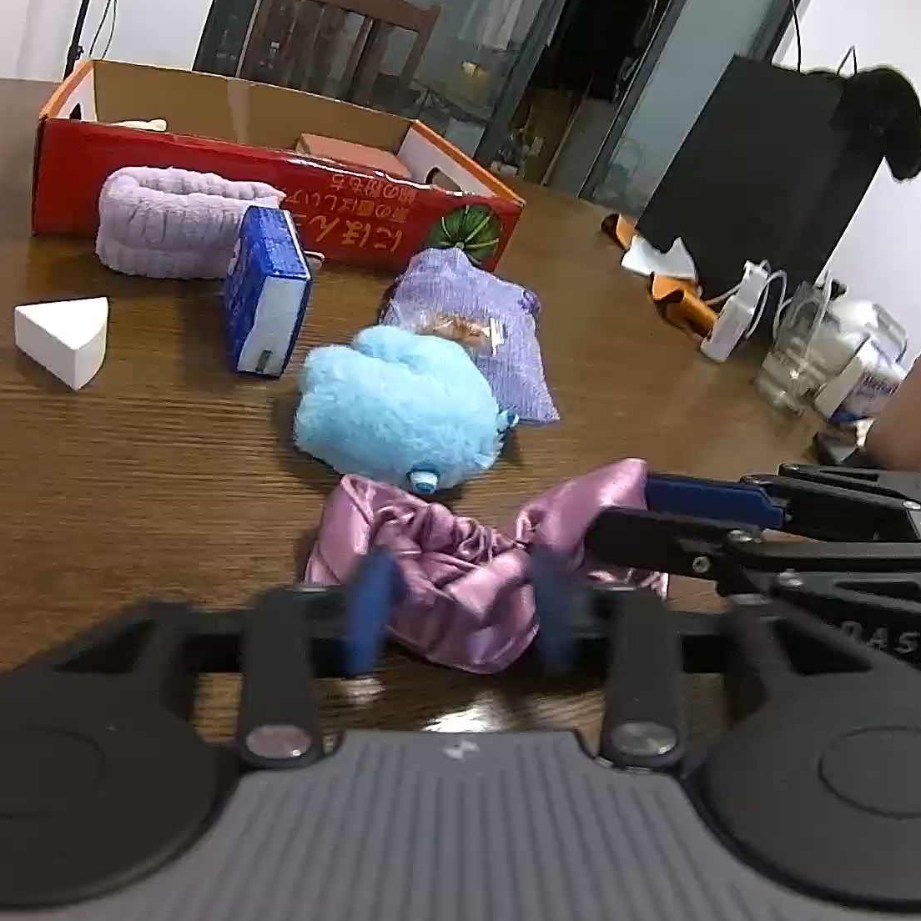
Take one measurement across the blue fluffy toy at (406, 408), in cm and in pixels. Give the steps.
Actual size ≈ 8.6 cm
Edges: (300, 380), (503, 435)
Size in pixels = √((503 − 300)² + (435 − 380)²) = 210 px
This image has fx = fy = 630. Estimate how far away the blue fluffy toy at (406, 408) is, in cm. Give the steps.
Distance = focal length × actual size / size in pixels = 630 × 8.6 / 210 = 25.8 cm
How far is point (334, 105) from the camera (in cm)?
53.4
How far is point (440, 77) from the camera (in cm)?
211.2
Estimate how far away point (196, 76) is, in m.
0.457
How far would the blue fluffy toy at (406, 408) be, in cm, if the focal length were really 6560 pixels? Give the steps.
Distance = focal length × actual size / size in pixels = 6560 × 8.6 / 210 = 268.6 cm
